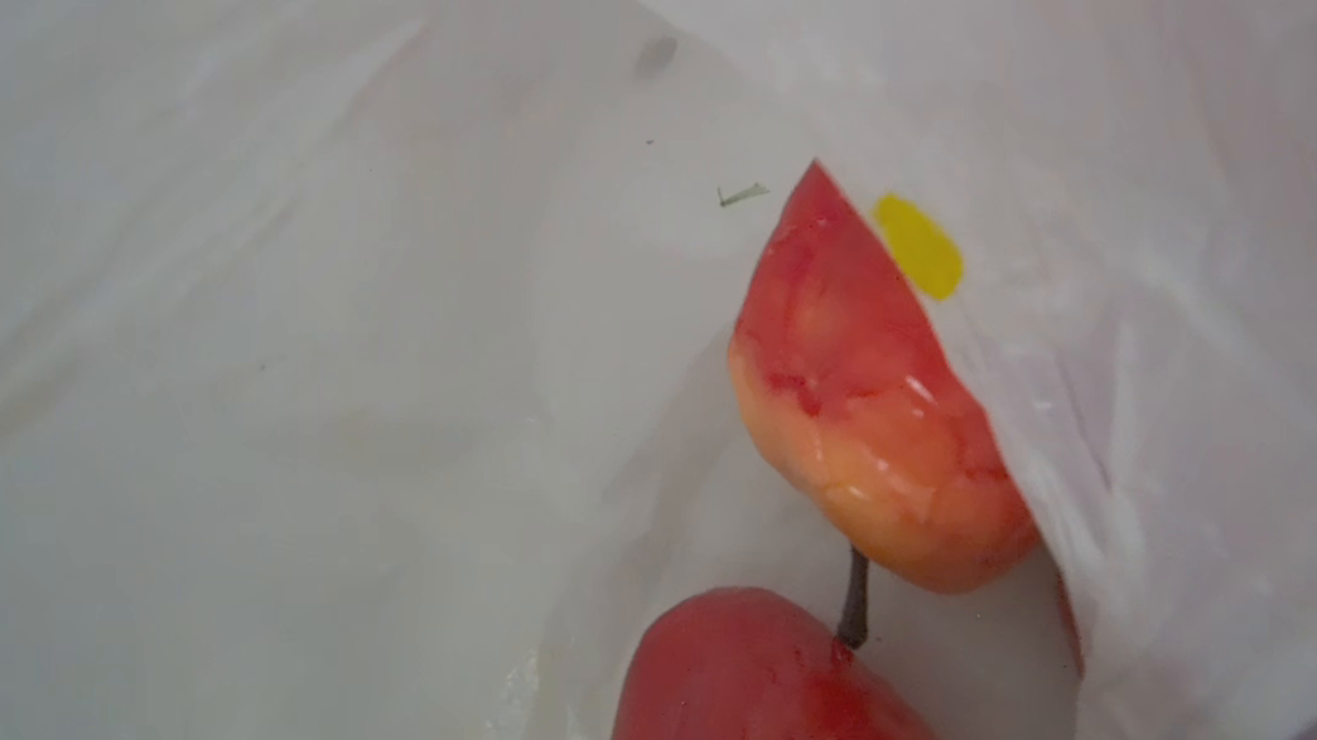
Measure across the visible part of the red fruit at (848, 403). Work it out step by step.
Physical size: about 2.7 cm
Edge pixels: (762, 454), (941, 349)
Size in the image = sqrt((941 - 762)^2 + (454 - 349)^2) = 208 px
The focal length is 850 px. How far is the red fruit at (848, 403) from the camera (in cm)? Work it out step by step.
Depth = focal length * physical size / size in the image = 850 * 2.7 / 208 = 11.0 cm
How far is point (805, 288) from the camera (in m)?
0.119
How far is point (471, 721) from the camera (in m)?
0.175
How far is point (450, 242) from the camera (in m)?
0.222
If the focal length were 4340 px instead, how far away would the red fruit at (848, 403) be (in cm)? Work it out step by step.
Depth = focal length * physical size / size in the image = 4340 * 2.7 / 208 = 56.3 cm
